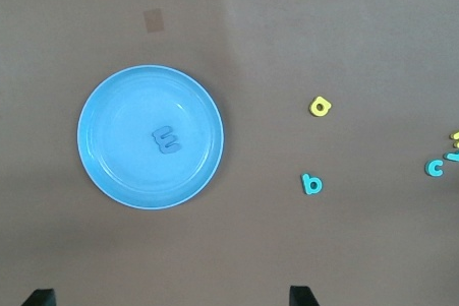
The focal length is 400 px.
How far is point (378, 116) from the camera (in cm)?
56.6
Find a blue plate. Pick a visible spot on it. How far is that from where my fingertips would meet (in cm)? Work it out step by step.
Where the fingertips would meet: pixel (174, 294), depth ≈ 16.4 cm
Blue plate: pixel (150, 133), depth ≈ 55.4 cm
Ahead = object depth - fingertip depth = 55.4 - 16.4 = 39.0 cm
Right of the fingertips ≈ -5.9 cm
Down from the fingertips ≈ -7.9 cm
Distance = √(ahead² + right² + down²) = √(39.0² + (-5.9)² + (-7.9)²) = 40.2 cm
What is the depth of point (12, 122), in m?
0.551
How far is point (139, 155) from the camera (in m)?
0.558
